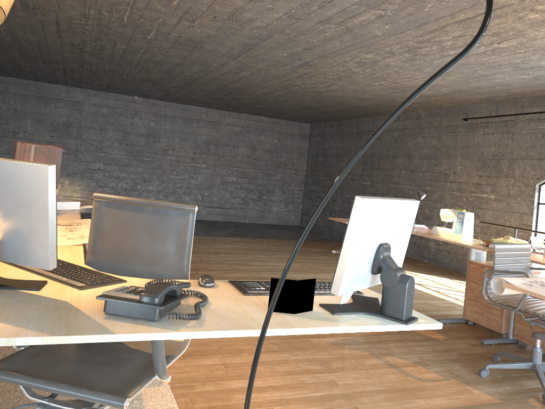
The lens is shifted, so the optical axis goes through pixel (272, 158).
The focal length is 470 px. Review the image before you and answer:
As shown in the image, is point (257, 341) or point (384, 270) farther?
point (257, 341)

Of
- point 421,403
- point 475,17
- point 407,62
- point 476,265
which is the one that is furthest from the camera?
point 407,62

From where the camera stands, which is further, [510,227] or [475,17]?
[510,227]

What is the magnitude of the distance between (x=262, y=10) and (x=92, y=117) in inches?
279

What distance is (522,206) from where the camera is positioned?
6.11 meters

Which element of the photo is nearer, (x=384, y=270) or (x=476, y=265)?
(x=384, y=270)

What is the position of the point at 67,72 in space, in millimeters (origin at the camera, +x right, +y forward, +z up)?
(-3495, 8023, 1479)

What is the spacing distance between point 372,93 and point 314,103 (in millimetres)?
1673

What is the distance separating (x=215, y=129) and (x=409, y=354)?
8316 millimetres

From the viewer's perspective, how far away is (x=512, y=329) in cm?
381

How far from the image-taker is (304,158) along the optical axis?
1193 cm

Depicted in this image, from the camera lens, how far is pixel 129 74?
7601mm

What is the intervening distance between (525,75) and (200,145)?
7.29 metres

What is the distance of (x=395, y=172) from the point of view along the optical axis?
28.2 ft

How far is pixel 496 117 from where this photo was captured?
6649 millimetres

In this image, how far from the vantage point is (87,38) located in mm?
5544

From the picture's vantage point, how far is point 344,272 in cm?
142

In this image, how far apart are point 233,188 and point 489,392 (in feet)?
28.6

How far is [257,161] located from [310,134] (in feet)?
5.13

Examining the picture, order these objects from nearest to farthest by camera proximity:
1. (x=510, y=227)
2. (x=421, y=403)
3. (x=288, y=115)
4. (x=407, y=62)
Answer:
(x=421, y=403)
(x=407, y=62)
(x=510, y=227)
(x=288, y=115)

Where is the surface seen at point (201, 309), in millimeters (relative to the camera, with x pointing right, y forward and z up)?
(-214, 1416, -453)

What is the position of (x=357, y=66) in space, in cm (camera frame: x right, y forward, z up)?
(100, 552, 108)

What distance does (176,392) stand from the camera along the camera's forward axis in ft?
7.89
